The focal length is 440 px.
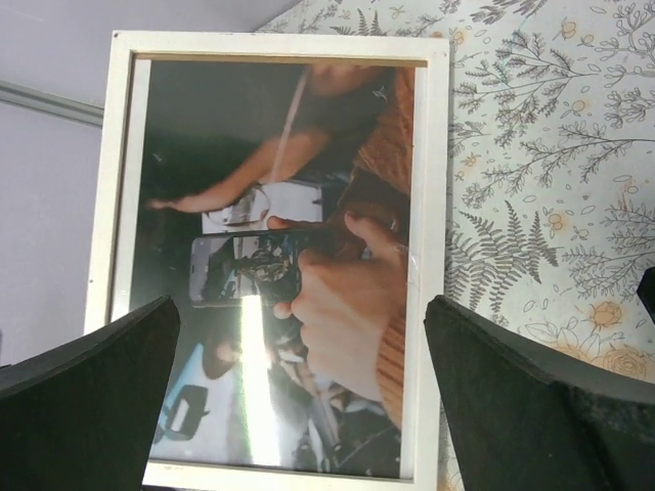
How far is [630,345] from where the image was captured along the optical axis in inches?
13.27

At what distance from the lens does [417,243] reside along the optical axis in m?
0.389

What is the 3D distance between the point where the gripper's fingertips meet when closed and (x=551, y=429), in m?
0.088

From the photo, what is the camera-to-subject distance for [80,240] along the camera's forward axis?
819 millimetres

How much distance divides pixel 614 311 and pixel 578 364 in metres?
0.308

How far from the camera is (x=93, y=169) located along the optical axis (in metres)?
0.855

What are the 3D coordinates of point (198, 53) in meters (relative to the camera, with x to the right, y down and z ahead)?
(-0.123, -0.182, 0.413)

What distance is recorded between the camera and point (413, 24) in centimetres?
48.0

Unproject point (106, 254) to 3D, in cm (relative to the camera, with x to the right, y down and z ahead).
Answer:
(-19.9, 0.8, 38.7)

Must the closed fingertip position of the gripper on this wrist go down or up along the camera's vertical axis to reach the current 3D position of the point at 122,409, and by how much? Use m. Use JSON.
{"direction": "down", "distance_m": 0.018}

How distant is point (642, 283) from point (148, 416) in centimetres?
30.7

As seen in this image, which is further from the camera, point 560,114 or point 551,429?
point 560,114

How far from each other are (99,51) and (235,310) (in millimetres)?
532

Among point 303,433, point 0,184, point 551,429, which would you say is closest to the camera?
point 551,429

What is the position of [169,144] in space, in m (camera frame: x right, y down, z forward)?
(-0.149, -0.095, 0.410)

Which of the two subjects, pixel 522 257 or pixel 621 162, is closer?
pixel 621 162

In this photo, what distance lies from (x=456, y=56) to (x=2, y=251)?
0.757m

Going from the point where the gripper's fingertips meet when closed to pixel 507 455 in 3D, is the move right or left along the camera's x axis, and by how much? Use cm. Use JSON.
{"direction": "right", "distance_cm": 4.6}

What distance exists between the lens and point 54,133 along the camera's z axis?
31.72 inches

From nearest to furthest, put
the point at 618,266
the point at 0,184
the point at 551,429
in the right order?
the point at 551,429
the point at 618,266
the point at 0,184

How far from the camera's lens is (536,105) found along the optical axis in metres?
0.393

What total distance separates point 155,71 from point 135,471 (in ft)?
1.286

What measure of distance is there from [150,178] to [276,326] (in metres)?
0.181

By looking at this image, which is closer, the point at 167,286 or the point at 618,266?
the point at 618,266

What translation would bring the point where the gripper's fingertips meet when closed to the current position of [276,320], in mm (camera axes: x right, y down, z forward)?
(-37, 48, 247)

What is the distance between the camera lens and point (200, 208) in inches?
16.06

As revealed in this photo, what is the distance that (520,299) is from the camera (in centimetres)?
38.9
